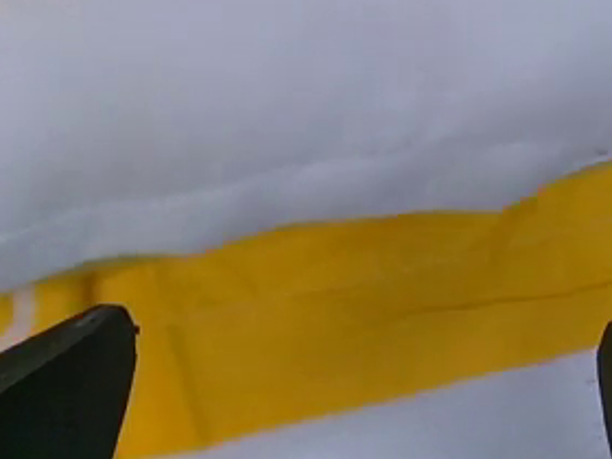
(1) What's the length of the vector from pixel (x=272, y=405) to pixel (x=582, y=359) (mm)? Just the number.
Solution: 106
(2) Taking pixel (x=57, y=254) as the reference, how far behind it is pixel (x=438, y=309) in depth (mm)? Just the number.
Solution: 70
(3) Find the distance between pixel (x=230, y=403) and pixel (x=145, y=208). I need it in mm. Just the number.
Solution: 97
